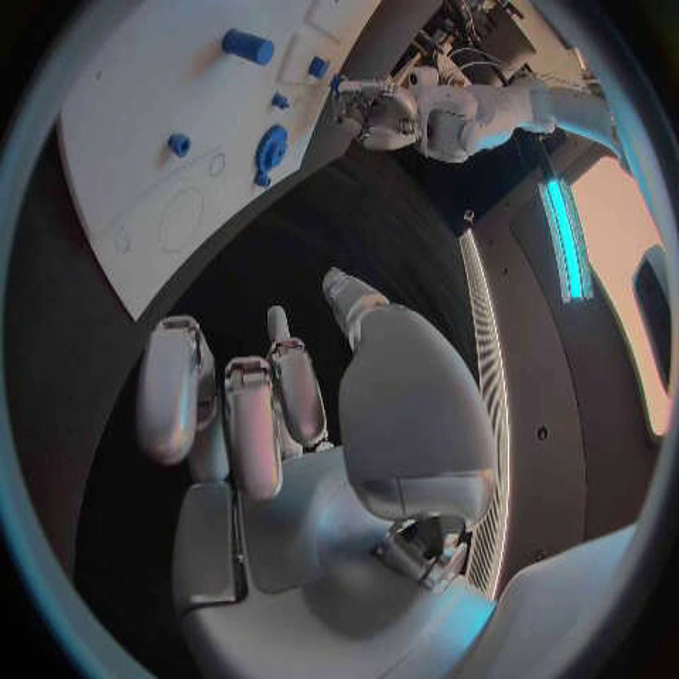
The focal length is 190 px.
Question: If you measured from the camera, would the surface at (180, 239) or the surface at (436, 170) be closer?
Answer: The surface at (180, 239)

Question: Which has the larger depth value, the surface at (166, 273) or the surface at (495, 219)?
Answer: The surface at (495, 219)

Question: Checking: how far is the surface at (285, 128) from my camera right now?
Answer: 0.217 m

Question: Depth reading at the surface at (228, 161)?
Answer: 0.168 m

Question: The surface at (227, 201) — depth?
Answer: 0.215 m

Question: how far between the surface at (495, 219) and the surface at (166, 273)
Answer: 2.949 m

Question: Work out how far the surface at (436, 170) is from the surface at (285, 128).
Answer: 2.508 m

